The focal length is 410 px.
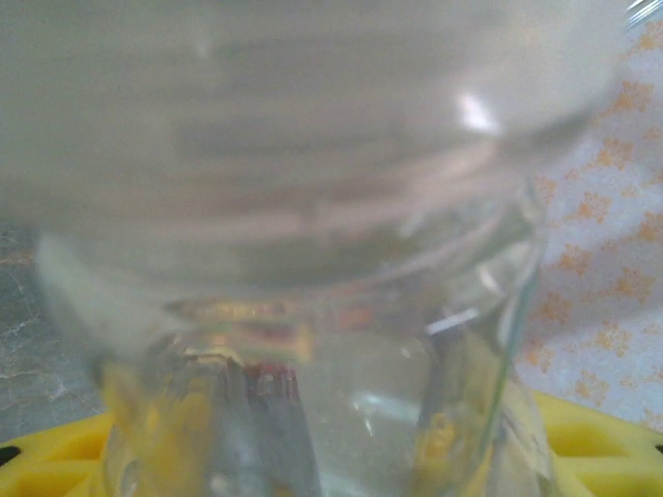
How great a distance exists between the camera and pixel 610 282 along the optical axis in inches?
26.46

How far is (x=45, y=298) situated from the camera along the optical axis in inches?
11.67

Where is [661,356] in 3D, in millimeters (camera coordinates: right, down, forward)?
(514, 165, 620)

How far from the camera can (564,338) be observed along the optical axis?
71.6cm

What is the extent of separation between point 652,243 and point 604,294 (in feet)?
0.345

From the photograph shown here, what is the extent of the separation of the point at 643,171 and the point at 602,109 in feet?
0.426

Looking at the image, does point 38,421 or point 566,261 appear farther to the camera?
point 566,261

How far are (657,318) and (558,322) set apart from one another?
14.0 centimetres

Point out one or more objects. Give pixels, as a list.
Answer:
- clear plastic bottle [342, 300]

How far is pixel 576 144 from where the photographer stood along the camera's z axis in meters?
0.720

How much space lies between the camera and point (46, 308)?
294 millimetres

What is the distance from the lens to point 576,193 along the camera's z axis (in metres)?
0.717

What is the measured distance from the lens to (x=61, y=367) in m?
0.284

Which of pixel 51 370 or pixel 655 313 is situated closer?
pixel 51 370

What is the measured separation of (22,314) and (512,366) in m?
0.776

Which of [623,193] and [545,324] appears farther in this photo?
[545,324]

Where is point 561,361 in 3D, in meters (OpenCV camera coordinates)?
(0.417, 0.199, 0.716)

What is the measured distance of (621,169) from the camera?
670 millimetres
